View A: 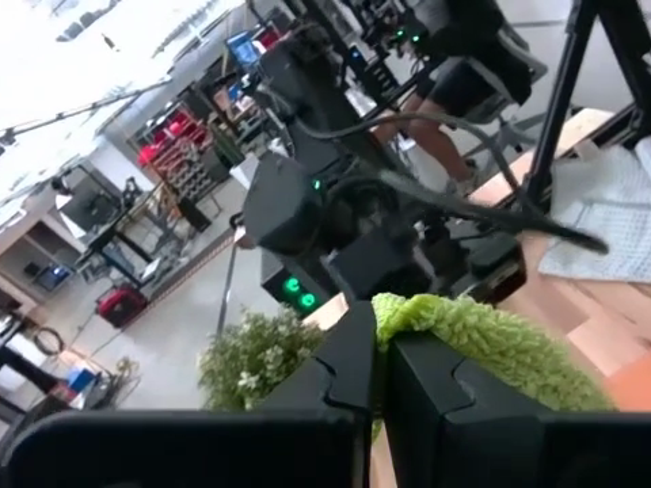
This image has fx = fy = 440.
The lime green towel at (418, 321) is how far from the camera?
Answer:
0.09 meters.
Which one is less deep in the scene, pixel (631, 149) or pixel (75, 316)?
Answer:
Pixel (631, 149).
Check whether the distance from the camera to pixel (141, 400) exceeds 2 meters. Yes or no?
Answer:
Yes.
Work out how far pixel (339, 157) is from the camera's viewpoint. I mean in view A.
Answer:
0.32 meters.
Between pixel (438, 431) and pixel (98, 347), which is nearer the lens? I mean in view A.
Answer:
Pixel (438, 431).
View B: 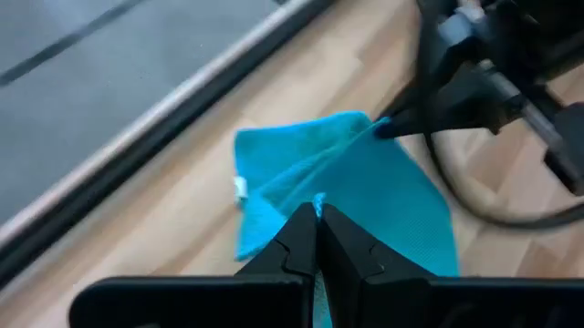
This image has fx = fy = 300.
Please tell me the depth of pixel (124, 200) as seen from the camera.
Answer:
0.26 meters.
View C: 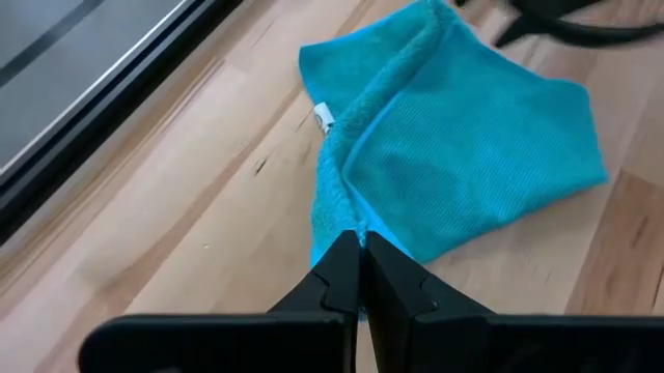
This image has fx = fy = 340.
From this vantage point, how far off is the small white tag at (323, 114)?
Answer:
0.24 meters.
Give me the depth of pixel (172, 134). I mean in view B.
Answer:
0.29 meters.
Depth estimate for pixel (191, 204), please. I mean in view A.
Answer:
5.15 meters.
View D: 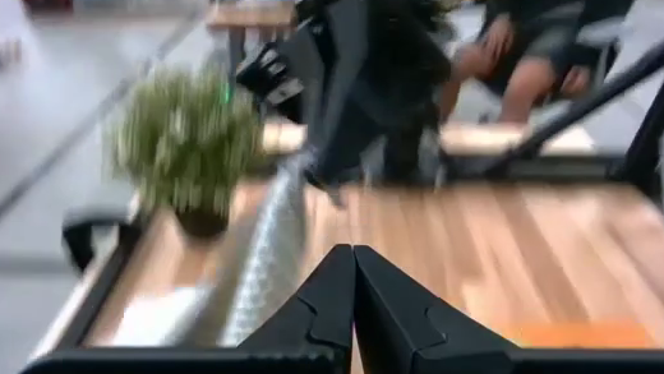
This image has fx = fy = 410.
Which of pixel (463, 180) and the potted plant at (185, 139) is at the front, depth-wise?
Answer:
The potted plant at (185, 139).
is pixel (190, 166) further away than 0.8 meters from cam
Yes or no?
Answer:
No.
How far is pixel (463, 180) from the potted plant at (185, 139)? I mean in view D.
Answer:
0.43 meters.
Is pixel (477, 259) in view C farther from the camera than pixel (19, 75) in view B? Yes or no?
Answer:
No.
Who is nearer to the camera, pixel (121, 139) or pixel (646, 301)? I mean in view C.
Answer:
Pixel (646, 301).
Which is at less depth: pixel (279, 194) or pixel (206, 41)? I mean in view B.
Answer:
Pixel (279, 194).
